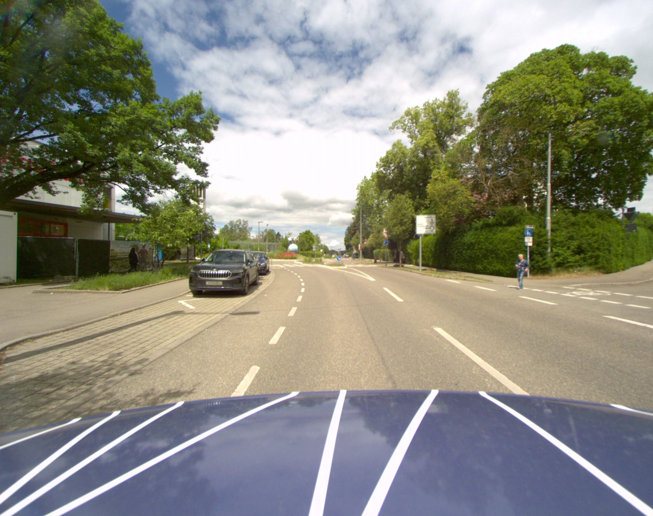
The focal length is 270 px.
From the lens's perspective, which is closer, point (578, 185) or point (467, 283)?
point (467, 283)

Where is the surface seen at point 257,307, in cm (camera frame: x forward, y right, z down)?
(867, -211, 153)

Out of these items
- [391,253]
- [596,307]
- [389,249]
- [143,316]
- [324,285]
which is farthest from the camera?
[391,253]

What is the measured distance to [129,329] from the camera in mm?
6149

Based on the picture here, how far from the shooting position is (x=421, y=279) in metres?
16.1

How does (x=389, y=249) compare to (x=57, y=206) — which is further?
(x=389, y=249)

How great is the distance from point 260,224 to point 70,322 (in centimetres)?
2849

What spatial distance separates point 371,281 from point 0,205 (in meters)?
20.0

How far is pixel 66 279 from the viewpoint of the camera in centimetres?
1338

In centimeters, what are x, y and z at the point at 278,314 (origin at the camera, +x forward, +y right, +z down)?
(759, -129, 156)

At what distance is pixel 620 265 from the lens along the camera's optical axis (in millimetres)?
16000

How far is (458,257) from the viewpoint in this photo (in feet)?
72.1

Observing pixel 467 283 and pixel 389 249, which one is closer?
pixel 467 283

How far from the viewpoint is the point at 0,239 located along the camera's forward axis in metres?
11.2

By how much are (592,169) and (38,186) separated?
111 ft

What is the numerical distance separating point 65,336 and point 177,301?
12.6 feet

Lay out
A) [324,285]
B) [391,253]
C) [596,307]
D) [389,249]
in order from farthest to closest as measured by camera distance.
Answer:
[391,253] → [389,249] → [324,285] → [596,307]

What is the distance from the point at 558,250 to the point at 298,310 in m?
16.0

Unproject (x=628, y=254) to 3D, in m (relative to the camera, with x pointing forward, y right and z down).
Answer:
(17.76, 21.41, -0.20)

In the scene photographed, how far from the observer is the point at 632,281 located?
1251 centimetres

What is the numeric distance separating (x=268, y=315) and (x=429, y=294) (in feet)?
20.0

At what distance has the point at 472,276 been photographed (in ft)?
57.1

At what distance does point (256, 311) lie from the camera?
26.7 feet
